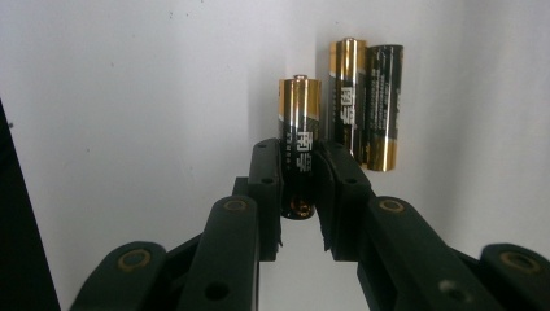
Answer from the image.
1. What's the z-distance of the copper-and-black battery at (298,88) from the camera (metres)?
0.084 m
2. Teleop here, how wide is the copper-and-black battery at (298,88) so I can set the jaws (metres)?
0.011 m
